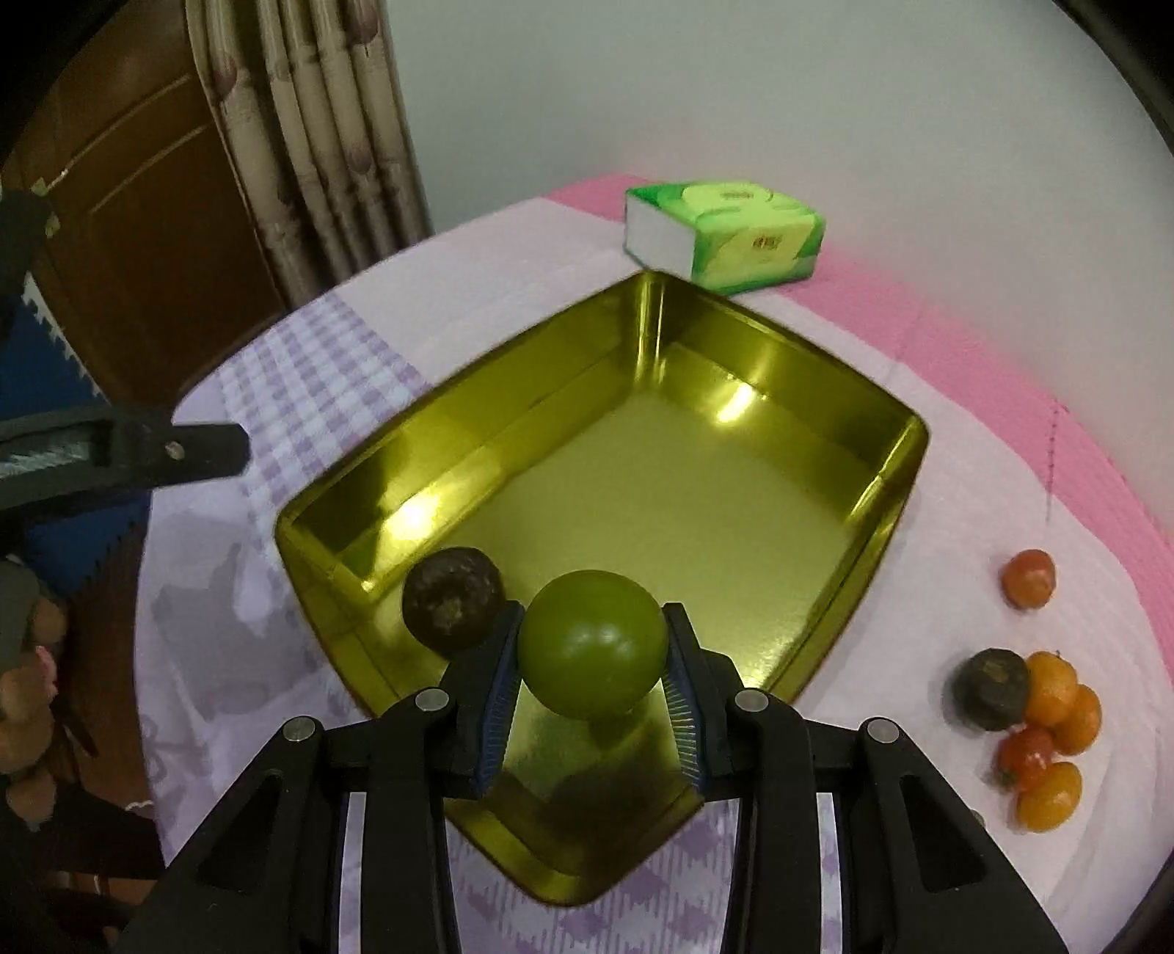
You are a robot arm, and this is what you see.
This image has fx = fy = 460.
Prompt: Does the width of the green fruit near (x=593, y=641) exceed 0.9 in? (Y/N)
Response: Y

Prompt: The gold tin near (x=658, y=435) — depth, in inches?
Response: 8.8 in

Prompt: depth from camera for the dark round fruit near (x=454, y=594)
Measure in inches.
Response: 6.0 in

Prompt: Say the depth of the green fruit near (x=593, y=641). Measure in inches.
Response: 3.7 in

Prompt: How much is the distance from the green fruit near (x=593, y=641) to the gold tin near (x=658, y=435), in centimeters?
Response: 14.8 cm

